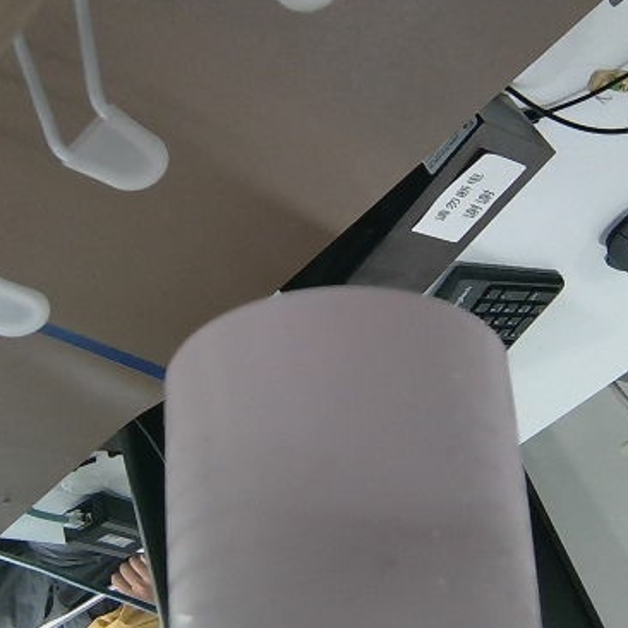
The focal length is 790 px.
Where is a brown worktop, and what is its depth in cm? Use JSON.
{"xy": [385, 88], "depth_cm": 42.7}
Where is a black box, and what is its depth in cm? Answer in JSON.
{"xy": [368, 268], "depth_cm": 59.3}
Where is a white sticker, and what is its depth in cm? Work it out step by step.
Location: (472, 198)
Edge pixels: (433, 235), (505, 158)
Apparent size = √((505 − 433)² + (235 − 158)²) = 105 px
Physical size ≈ 7.8 cm
Distance = focal length × physical size ÷ apparent size = 790 × 7.8 ÷ 105 = 58.7 cm
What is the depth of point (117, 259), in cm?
45.8
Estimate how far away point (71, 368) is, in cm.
51.4
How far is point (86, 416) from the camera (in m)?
0.56
